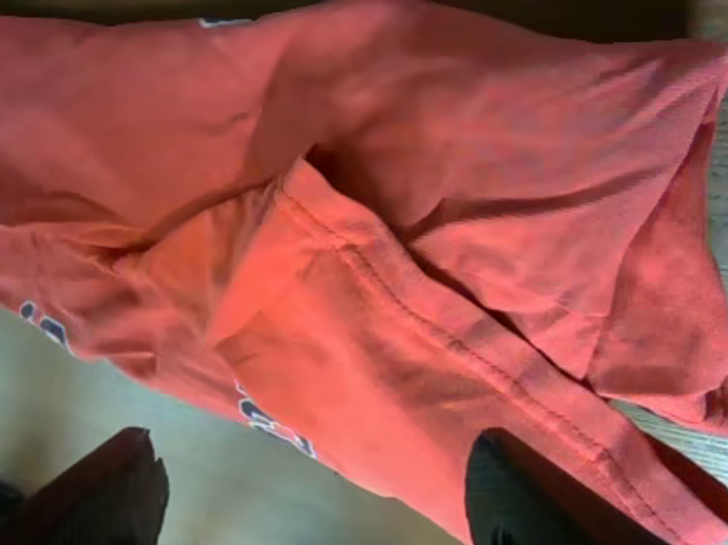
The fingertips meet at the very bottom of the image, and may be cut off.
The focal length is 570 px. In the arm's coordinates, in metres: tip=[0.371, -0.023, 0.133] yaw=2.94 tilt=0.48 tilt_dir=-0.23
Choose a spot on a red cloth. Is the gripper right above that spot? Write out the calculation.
Red cloth: pixel (343, 204)
Where the gripper would land: (456, 323)
Offset right in the picture: about -0.034 m
Offset up in the picture: about 0.033 m
Picture right, in the arm's axes = (cos(yaw), sin(yaw)) = (cos(2.94), sin(2.94)) = (-0.980, 0.200)
Picture up, in the arm's axes = (-sin(yaw), cos(yaw)) = (-0.200, -0.980)
Move = offset right * picture right + offset up * picture up = -0.034 * (-0.980, 0.200) + 0.033 * (-0.200, -0.980) = (0.027, -0.039) m
Target = tip + move = (0.371, -0.023) + (0.027, -0.039) = (0.398, -0.062) m
Distance to move = sqrt(0.027^2 + (-0.039)^2) = 0.047 m
Lined up (within 0.02 m)? 0.047 >= 0.02, so no
